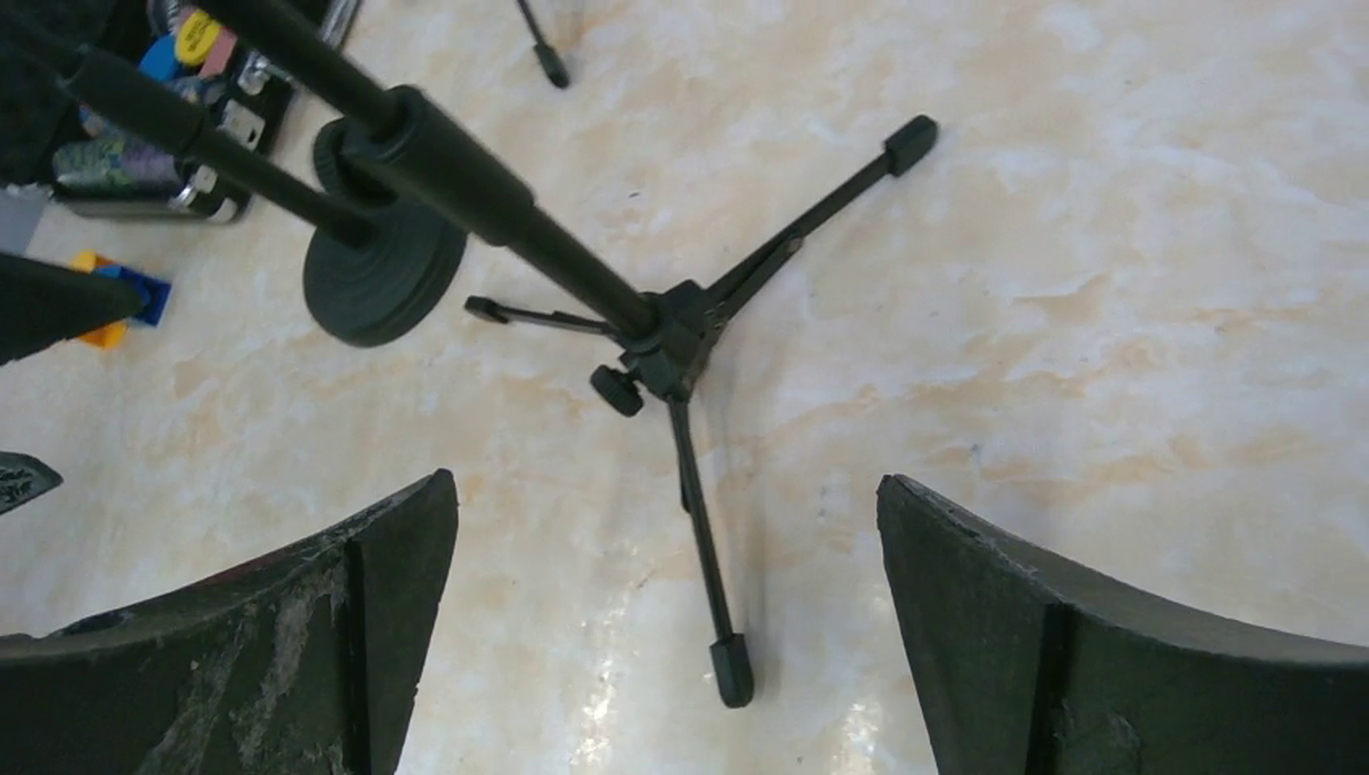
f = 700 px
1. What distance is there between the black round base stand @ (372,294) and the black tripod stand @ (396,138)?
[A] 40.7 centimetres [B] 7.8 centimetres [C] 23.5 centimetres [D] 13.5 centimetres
[C] 23.5 centimetres
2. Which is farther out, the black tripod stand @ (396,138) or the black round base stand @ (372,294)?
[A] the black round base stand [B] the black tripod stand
[A] the black round base stand
